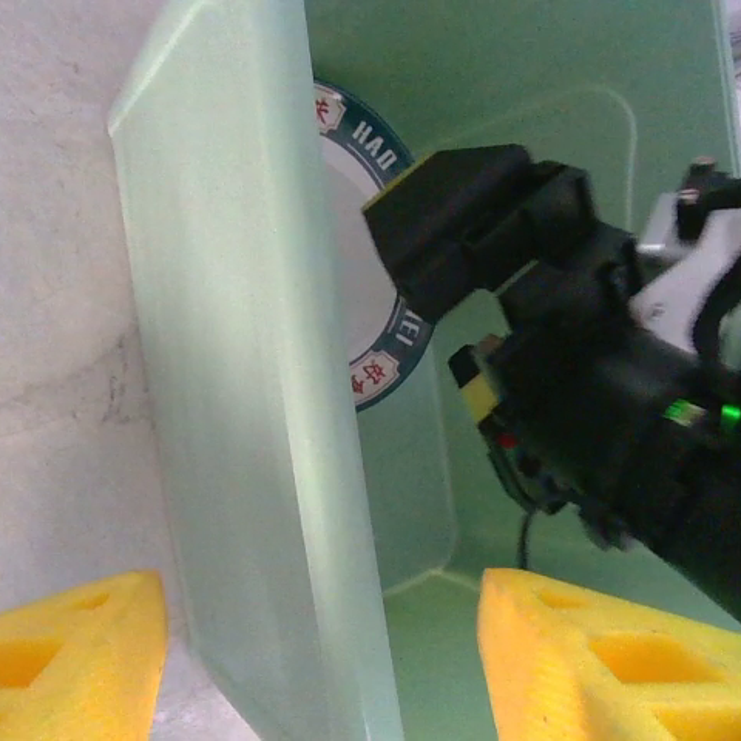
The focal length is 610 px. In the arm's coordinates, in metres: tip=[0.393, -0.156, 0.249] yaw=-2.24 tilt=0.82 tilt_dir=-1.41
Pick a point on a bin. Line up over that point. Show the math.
Bin: pixel (337, 531)
Spot straight below the gripper: (29, 497)
Error right in the image: about 0.030 m
Error up in the image: about 0.004 m
Image right, in the arm's axes = (cos(yaw), sin(yaw)) = (cos(-2.24), sin(-2.24)) = (-0.620, -0.784)
Image up, in the arm's axes = (-sin(yaw), cos(yaw)) = (0.784, -0.620)
Move = error right * image right + error up * image up = 0.030 * (-0.620, -0.784) + 0.004 * (0.784, -0.620) = (-0.015, -0.026) m
New position = tip + move = (0.393, -0.156) + (-0.015, -0.026) = (0.378, -0.182) m
Distance to move = sqrt((-0.015)^2 + (-0.026)^2) = 0.030 m
Lined up before the move (within 0.02 m)? 0.030 >= 0.02, so no
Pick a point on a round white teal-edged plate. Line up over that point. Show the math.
Round white teal-edged plate: pixel (365, 155)
Spot straight below the gripper: (29, 497)
Error right in the image: about 0.161 m
Error up in the image: about 0.188 m
Image right, in the arm's axes = (cos(yaw), sin(yaw)) = (cos(-2.24), sin(-2.24)) = (-0.620, -0.784)
Image up, in the arm's axes = (-sin(yaw), cos(yaw)) = (0.784, -0.620)
Move = error right * image right + error up * image up = 0.161 * (-0.620, -0.784) + 0.188 * (0.784, -0.620) = (0.048, -0.243) m
New position = tip + move = (0.393, -0.156) + (0.048, -0.243) = (0.441, -0.399) m
Distance to move = sqrt(0.048^2 + (-0.243)^2) = 0.248 m
Lined up before the move (within 0.02 m)? 0.248 >= 0.02, so no
